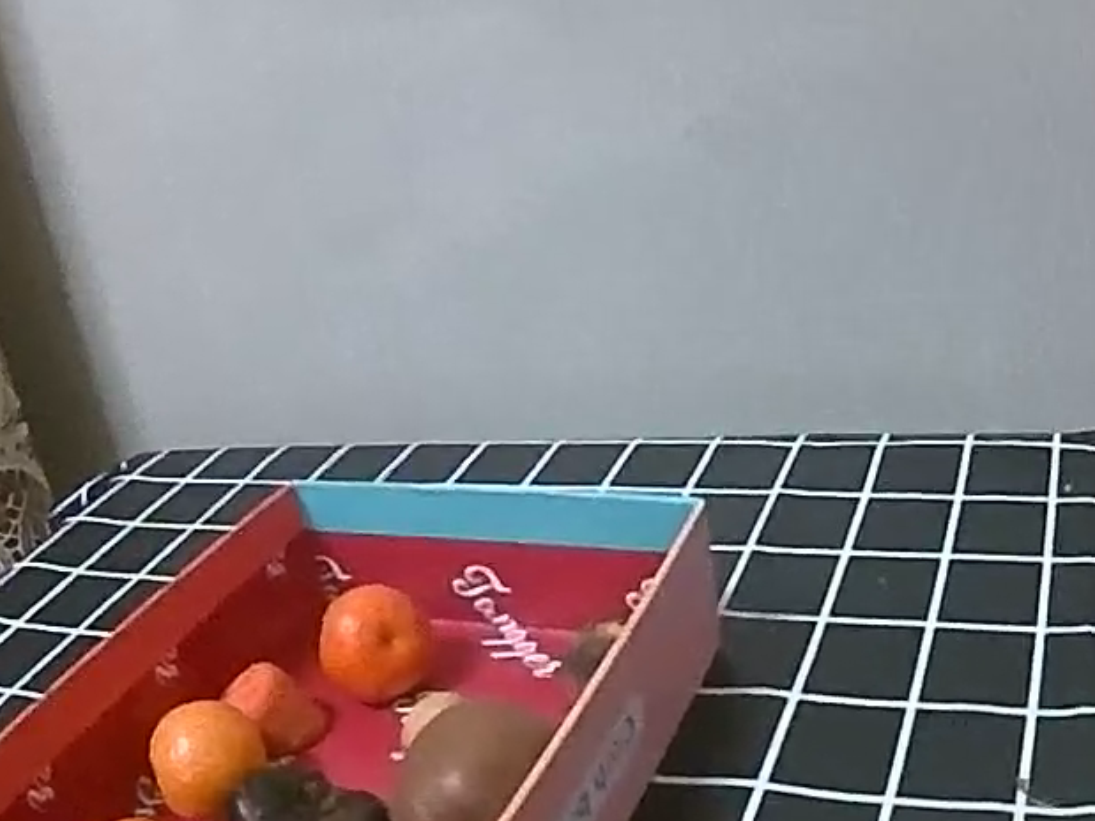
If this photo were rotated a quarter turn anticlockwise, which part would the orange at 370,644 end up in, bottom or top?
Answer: bottom
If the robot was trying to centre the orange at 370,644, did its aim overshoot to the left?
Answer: no
